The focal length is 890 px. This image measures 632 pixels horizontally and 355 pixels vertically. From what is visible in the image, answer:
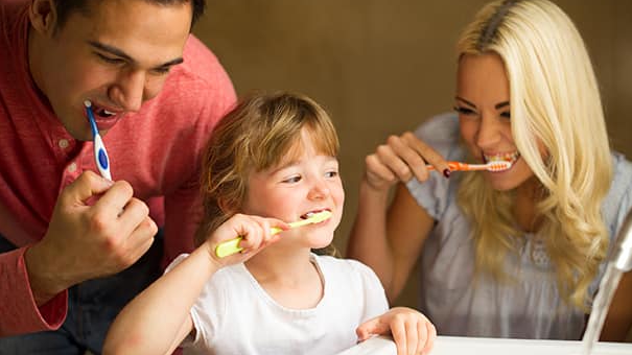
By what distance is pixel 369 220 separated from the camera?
172cm

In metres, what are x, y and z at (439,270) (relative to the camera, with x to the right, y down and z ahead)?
(0.25, 0.19, 1.79)

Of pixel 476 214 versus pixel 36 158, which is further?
pixel 476 214

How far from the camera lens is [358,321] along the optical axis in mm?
1392

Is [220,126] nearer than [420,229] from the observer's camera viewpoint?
Yes

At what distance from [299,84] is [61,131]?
3.52 feet

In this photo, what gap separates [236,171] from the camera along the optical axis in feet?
4.30

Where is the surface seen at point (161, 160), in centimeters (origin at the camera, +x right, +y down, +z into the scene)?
(-26, -3, 152)

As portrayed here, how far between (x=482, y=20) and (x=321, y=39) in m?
0.79

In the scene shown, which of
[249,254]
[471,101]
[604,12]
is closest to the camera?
[249,254]

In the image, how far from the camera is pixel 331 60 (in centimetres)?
233

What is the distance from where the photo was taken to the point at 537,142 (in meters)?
1.58

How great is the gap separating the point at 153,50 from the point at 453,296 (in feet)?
2.83

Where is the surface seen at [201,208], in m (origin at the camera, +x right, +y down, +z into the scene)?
(-0.20, 0.05, 1.57)

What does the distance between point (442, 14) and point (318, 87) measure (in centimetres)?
38

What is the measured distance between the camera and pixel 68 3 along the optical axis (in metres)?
1.23

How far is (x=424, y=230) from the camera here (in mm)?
1796

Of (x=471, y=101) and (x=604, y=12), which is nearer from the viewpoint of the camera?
(x=471, y=101)

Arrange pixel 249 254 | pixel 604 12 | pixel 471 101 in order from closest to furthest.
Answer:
pixel 249 254
pixel 471 101
pixel 604 12

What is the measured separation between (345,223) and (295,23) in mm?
559

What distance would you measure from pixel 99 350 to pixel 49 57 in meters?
0.64

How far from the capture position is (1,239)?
65.3 inches

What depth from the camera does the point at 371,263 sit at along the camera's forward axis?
175cm
